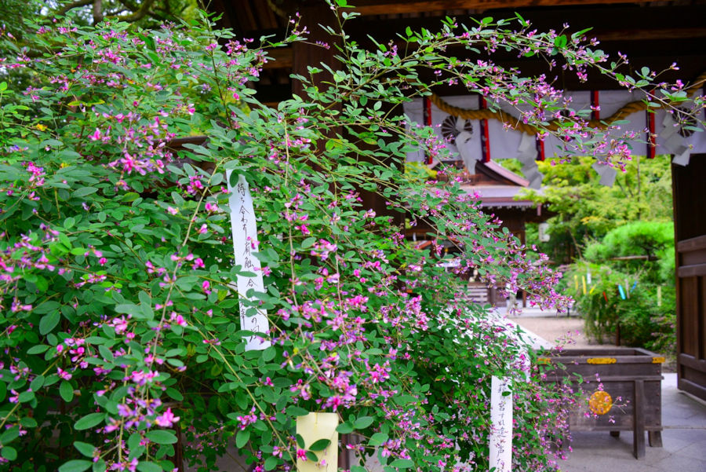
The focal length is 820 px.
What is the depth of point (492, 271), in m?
1.85
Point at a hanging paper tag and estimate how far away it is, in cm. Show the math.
Pixel: (246, 260)
Opposite edges: (238, 175), (257, 349)
Size in pixels = sqrt((257 - 238)^2 + (349 - 175)^2) = 175 px
True size: about 35.0 cm
Distance from the camera = focal length * true size / size in pixels = 820 * 35.0 / 175 = 164.0 cm
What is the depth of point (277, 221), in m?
1.71
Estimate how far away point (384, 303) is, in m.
1.78
